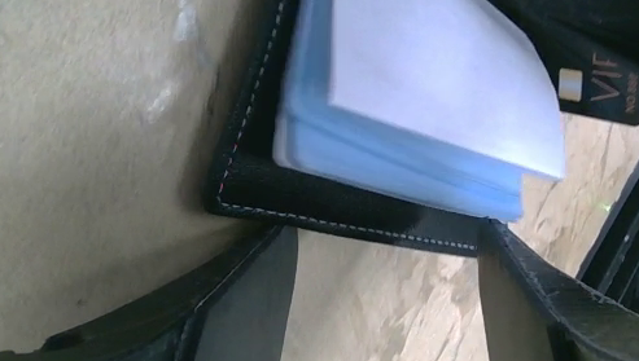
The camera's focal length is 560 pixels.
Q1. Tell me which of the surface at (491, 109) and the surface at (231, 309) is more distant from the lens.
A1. It's the surface at (491, 109).

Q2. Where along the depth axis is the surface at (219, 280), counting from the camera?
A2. 10.2 centimetres.

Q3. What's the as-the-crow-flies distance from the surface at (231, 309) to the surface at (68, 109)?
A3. 5.2 centimetres

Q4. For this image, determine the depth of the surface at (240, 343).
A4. 10.5 centimetres, roughly.

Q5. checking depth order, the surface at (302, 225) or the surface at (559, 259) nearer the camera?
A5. I'd say the surface at (302, 225).

